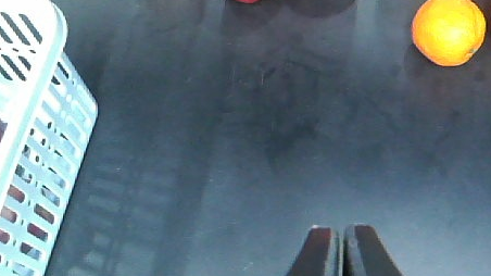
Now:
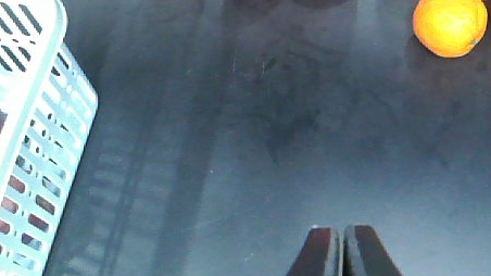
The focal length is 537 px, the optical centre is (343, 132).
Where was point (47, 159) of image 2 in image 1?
[46, 168]
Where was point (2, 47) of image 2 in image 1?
[2, 56]
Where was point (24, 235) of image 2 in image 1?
[23, 244]
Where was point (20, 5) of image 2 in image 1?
[20, 15]
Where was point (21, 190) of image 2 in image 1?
[20, 199]
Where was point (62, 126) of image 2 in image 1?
[62, 135]
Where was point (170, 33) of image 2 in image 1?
[169, 42]
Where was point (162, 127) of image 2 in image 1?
[161, 136]
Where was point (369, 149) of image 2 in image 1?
[369, 157]
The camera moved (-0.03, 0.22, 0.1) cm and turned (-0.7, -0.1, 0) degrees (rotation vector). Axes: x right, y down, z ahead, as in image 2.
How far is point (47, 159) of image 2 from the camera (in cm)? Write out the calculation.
Match in image 1: (46, 168)
Lens distortion: small
Without the rotation = (46, 168) rotated by (0.7, 0.1, 0) degrees = (47, 161)
Parallax in y = 161 - 159 = 2 px, too small to triangulate
Depth: about 45.9 cm
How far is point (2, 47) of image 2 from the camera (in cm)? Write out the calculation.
Match in image 1: (2, 56)
Lens distortion: small
Without the rotation = (2, 56) rotated by (0.7, 0.1, 0) degrees = (3, 49)
Parallax in y = 49 - 47 = 2 px, too small to triangulate
Depth: about 51.9 cm
